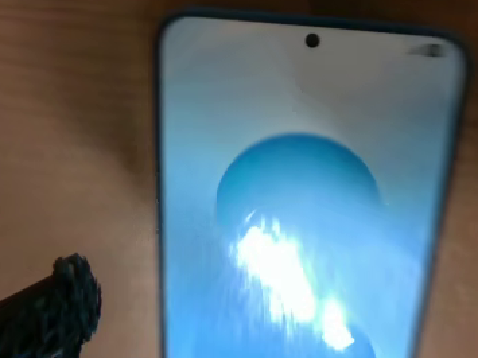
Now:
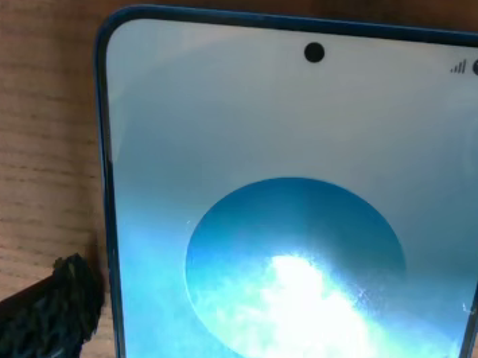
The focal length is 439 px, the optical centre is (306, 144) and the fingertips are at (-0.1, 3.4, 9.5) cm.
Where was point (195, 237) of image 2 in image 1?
[224, 182]
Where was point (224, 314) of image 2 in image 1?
[241, 259]
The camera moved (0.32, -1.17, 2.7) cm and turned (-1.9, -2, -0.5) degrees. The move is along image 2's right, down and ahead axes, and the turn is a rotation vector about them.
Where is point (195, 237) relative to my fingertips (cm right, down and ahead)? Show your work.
Match in image 1: (224, 182)
Lens distortion: small
With the camera's turn undone = (224, 182) rotated by (1.9, 2, 0.5) degrees = (240, 167)
Disparity in y = 167 - 237 = -70 px
Pixels from centre = 167 - 144 = 23 px
Depth = (focal length · move down - pixels from centre · move ahead) / disparity = (439 · (-1.17) - 23 · 2.7) / (-70) = (-513.63 - 62.1) / (-70) = -575.73 / (-70) = 8.2 cm
Right of the camera = (x - centre x) · depth / focal length = (195 - 306) · 8.2 / 439 = -2.1 cm
Down from the camera = (y - centre y) · depth / focal length = (237 - 144) · 8.2 / 439 = 1.7 cm
Offset = (right, down, depth) - fingertips = (-2.1, 1.7, 8.2) - (-0.1, 3.4, 9.5) = (-2.0, -1.7, -1.3) cm
Between the fingers? no
